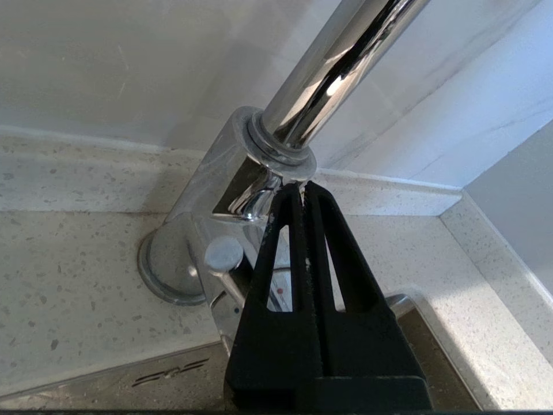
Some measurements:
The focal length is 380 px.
The point at (401, 180) and the faucet near (246, 190): which is further from the camera?
(A) the faucet near (246, 190)
(B) the point at (401, 180)
Answer: B
Now find how far the point at (437, 120) is from the faucet near (246, 190).
(A) 92.6 cm
(B) 26.0 cm
(C) 49.1 cm
(D) 13.8 cm
Answer: B
depth check: the point at (551, 324) beyond the point at (113, 365)?
(A) No
(B) Yes
Answer: B
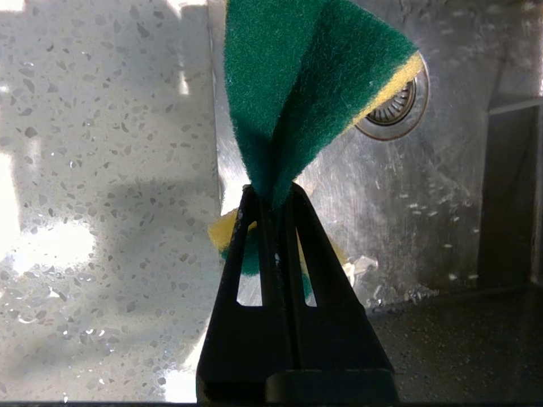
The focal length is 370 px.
The folded green-and-yellow scrub sponge near (302, 85) and the point at (2, 258): which is further from the camera?
(A) the point at (2, 258)
(B) the folded green-and-yellow scrub sponge near (302, 85)
Answer: A
Now find how far the point at (78, 308) is from the point at (541, 320).
(A) 90.6 cm
(B) 23.4 cm
(C) 46.1 cm
Answer: C
depth check: the point at (78, 308) beyond the point at (463, 68)?
(A) No
(B) Yes
Answer: A
